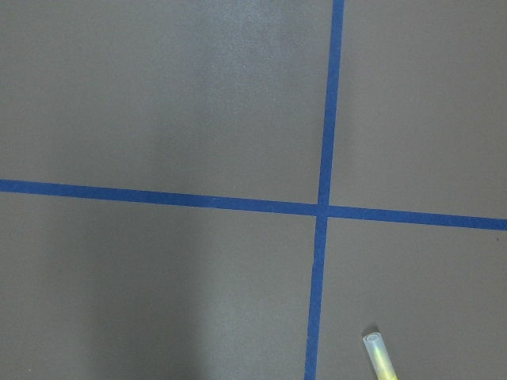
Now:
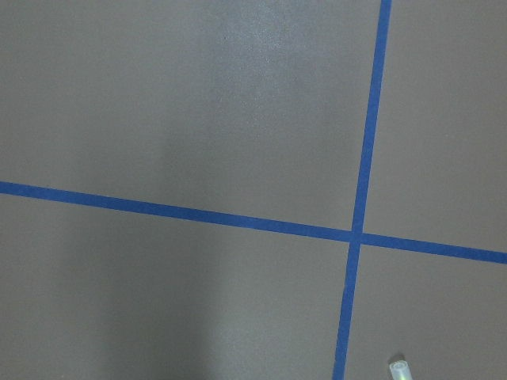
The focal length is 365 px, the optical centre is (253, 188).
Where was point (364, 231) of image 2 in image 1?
[330, 204]
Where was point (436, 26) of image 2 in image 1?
out of view
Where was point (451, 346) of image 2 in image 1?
[425, 314]
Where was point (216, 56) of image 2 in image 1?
[165, 29]
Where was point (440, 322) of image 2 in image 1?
[412, 291]
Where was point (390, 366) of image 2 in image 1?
[363, 338]
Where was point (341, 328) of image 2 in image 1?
[312, 303]
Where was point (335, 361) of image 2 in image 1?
[308, 337]
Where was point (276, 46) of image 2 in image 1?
[228, 15]
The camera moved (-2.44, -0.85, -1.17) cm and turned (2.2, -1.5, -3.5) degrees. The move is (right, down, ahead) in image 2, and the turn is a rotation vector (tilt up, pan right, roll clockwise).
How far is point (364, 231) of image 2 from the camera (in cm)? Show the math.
In image 1: (330, 204)
Lens distortion: small
With the camera's turn undone = (330, 204) rotated by (-2.2, 1.5, 3.5) degrees = (339, 223)
Parallax in x = 339 − 364 = -25 px
Pixels from centre = 339 − 253 = 86 px
Depth = (focal length × move right − pixels from centre × move ahead) ÷ parallax = (365 × (-2.44) − 86 × (-1.17)) ÷ (-25) = (-890.6 − (-100.62)) ÷ (-25) = -789.98 ÷ (-25) = 31.6 cm
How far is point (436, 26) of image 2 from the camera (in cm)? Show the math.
In image 1: out of view, so can't triangulate
Depth ≈ 33.4 cm
